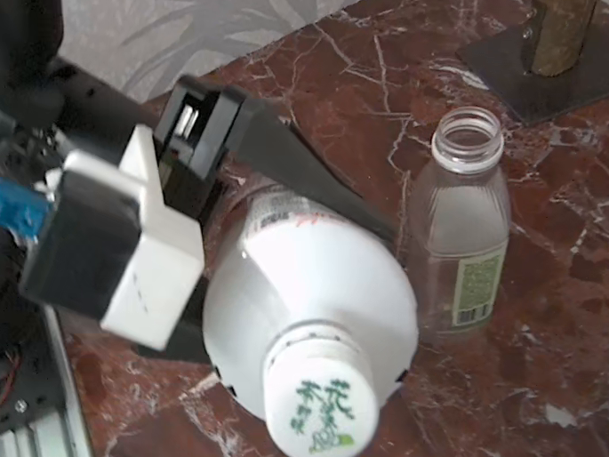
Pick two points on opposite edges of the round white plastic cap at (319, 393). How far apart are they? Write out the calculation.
Real span: about 2.8 cm
Edges: (264, 397), (374, 391)
Span in pixels = sqrt((374 - 264)^2 + (397 - 391)^2) = 110 px
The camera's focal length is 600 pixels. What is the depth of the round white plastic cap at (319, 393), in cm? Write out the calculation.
Depth = focal length * real span / span in pixels = 600 * 2.8 / 110 = 15.3 cm
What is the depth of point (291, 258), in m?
0.193
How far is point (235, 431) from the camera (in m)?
0.492
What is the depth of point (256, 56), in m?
0.787
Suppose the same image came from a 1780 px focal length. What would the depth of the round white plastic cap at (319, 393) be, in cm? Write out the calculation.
Depth = focal length * real span / span in pixels = 1780 * 2.8 / 110 = 45.3 cm
